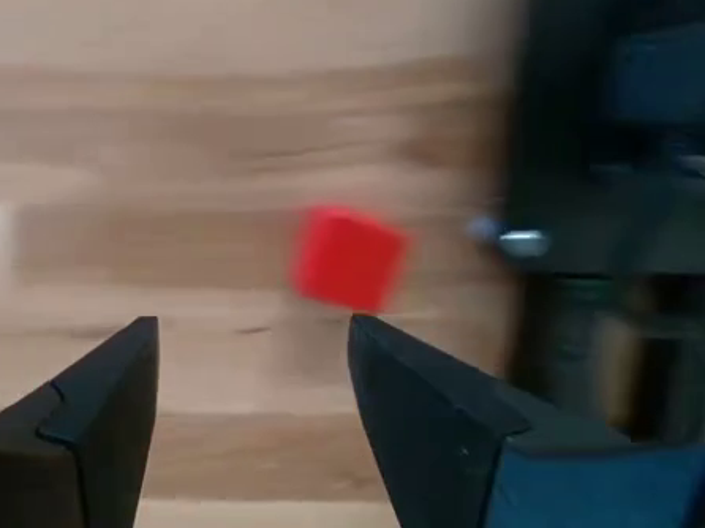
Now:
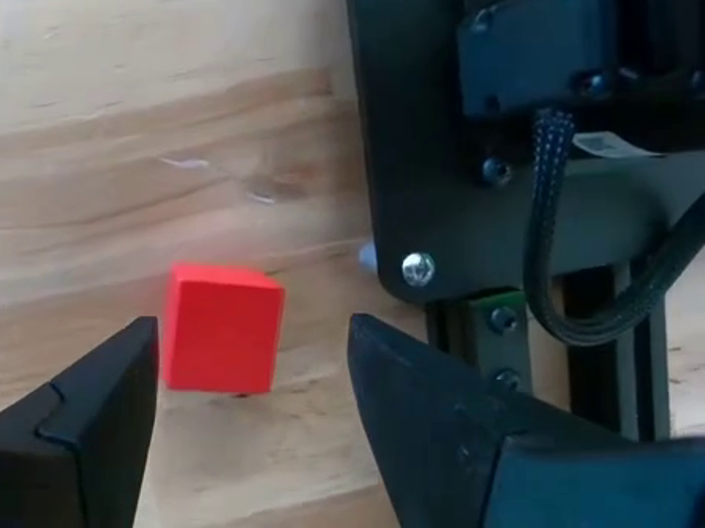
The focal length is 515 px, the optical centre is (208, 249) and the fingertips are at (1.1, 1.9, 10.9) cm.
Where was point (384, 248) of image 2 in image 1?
[506, 221]
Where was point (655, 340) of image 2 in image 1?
out of view
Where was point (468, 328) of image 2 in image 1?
[558, 302]
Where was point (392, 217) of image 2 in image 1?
[518, 196]
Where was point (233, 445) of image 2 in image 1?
[330, 357]
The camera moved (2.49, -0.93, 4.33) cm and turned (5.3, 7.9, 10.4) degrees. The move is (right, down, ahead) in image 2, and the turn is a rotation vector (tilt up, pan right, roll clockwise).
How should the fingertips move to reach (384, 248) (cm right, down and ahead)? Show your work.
Match in image 1: (506, 221)
Lens distortion: small, but the parallax is too slight for a reliable depth
Depth ≈ 15.7 cm
Right of the camera = (x − centre x) × depth ÷ focal length = (384 − 208) × 15.7 ÷ 515 = 5.4 cm
Down from the camera = (y − centre y) × depth ÷ focal length = (248 − 249) × 15.7 ÷ 515 = 0.0 cm
From the fingertips = (right, down, depth) − fingertips = (5.4, 0.0, 15.7) − (1.1, 1.9, 10.9) = (4.3, -1.9, 4.8) cm
Would closing now pinch that exact spot? no
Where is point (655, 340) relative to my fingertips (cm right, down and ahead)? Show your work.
Match in image 1: out of view, so can't triangulate
Depth ≈ 18.8 cm
Right of the camera ≈ 16.6 cm
Down from the camera ≈ 3.4 cm
From the fingertips = (right, down, depth) − fingertips = (16.6, 3.4, 18.8) − (1.1, 1.9, 10.9) = (15.5, 1.5, 7.9) cm
Would closing now pinch that exact spot? no
